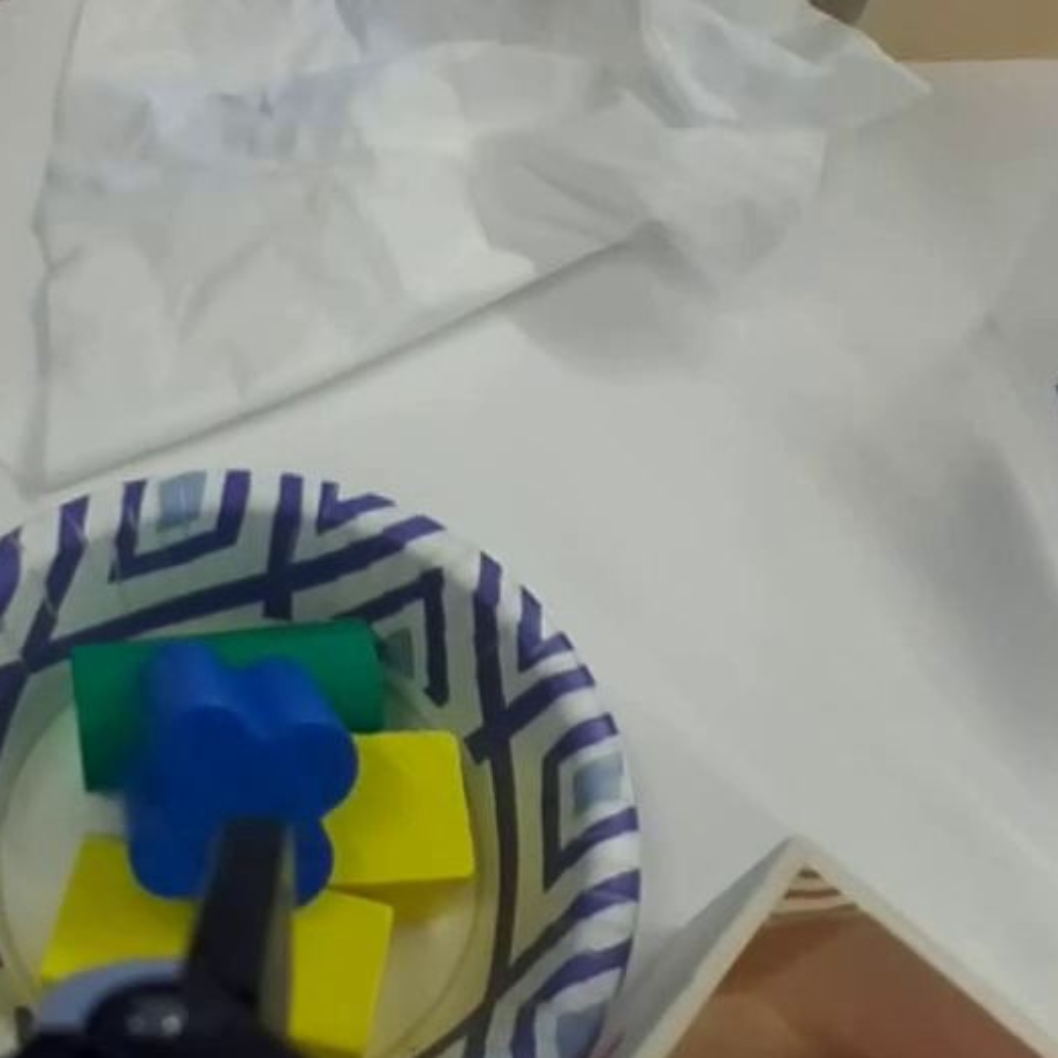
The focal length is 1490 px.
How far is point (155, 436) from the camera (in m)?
0.34
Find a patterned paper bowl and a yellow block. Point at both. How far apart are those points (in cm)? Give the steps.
Patterned paper bowl: pixel (197, 550), depth ~ 30.4 cm
Yellow block: pixel (404, 819), depth ~ 28.8 cm
Difference across the image ~ 6.8 cm
Depth difference = 30.4 - 28.8 = 1.6 cm
Total distance = sqrt(difference across the image**2 + depth difference**2) = sqrt(6.8**2 + 1.6**2) = 7.0 cm
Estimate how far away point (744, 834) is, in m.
0.34
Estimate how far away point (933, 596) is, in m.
0.37
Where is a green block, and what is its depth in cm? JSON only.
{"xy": [331, 647], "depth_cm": 30.4}
